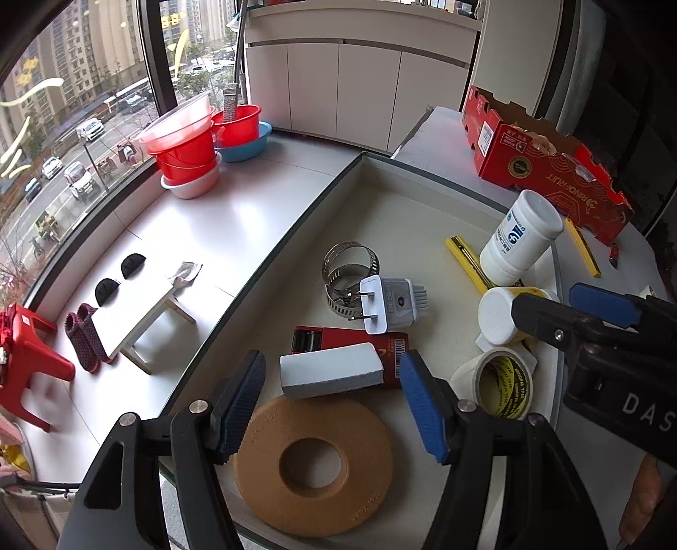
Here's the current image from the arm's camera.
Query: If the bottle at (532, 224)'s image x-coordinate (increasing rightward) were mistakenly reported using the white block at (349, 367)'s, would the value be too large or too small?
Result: too small
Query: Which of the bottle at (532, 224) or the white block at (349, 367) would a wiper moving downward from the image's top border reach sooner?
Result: the bottle
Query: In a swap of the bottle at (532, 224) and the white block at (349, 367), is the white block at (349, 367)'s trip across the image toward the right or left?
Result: right
